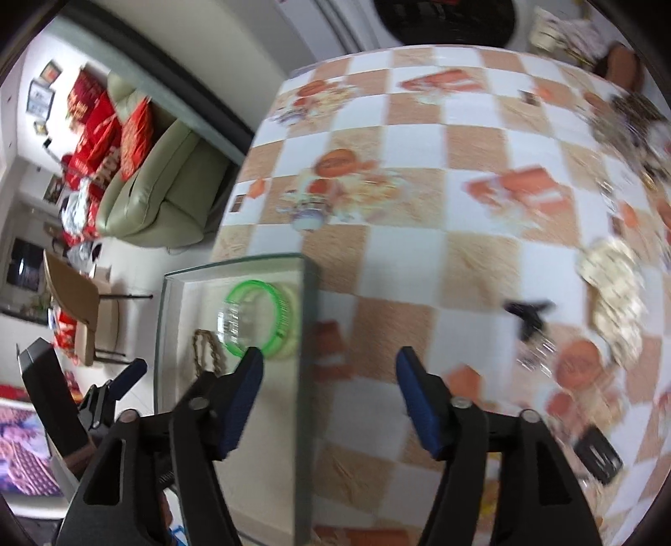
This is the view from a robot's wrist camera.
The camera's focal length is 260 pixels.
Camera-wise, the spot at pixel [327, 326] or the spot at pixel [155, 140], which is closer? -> The spot at pixel [327, 326].
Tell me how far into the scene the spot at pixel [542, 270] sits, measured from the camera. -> 15.2 centimeters.
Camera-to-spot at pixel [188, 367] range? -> 27.5 centimeters.
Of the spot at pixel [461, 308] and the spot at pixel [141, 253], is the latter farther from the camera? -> Yes.
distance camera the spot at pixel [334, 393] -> 20.2 centimeters.
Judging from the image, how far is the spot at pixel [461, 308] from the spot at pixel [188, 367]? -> 30.3 centimeters.
